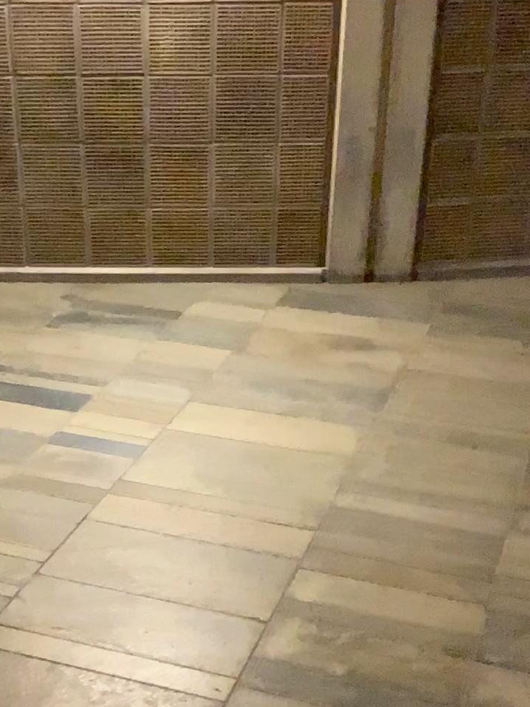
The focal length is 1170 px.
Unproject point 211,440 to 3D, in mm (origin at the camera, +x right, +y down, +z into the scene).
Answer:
(-161, 263, 3499)

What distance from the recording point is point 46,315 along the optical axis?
4440 millimetres

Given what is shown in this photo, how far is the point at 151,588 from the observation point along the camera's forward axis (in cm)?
276

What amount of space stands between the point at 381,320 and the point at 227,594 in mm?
1934

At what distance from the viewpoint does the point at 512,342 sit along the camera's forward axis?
4312 mm

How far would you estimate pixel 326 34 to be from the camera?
451 cm

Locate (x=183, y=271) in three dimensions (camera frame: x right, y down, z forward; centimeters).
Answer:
(-33, -34, 482)

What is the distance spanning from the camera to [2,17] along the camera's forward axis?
4.44 meters

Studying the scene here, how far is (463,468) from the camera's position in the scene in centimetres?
338

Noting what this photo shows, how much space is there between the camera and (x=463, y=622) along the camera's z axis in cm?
268

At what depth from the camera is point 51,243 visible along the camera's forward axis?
4811mm

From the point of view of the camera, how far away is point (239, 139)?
466 centimetres

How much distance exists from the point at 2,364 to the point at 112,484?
974 millimetres

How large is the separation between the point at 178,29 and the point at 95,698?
2.86 m

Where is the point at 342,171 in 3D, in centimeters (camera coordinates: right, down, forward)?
(30, -71, 469)
